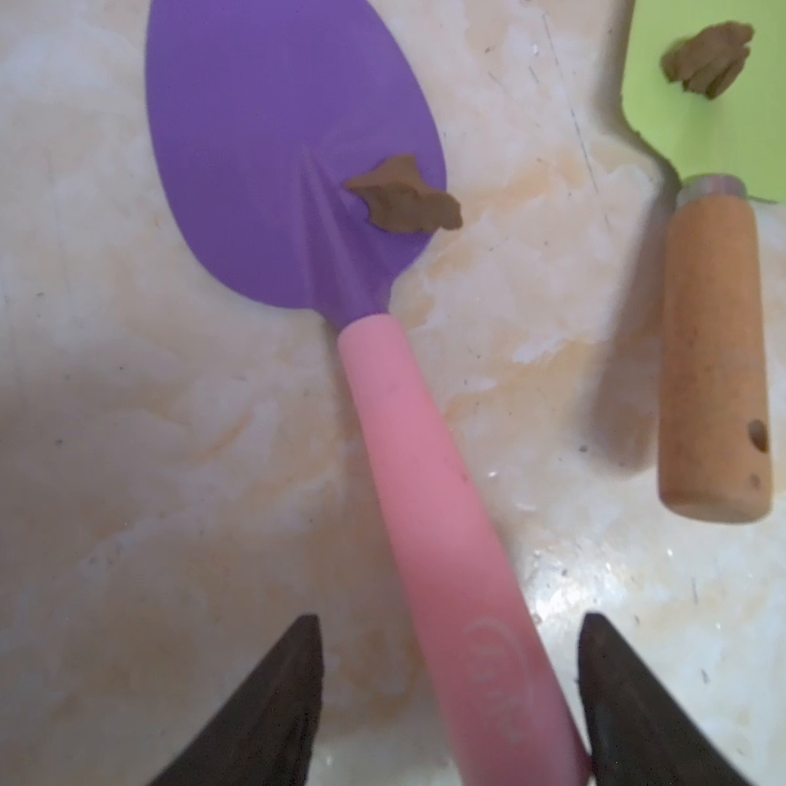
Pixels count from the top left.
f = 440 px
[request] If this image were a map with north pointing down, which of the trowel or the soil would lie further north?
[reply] the trowel
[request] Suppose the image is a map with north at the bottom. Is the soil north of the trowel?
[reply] no
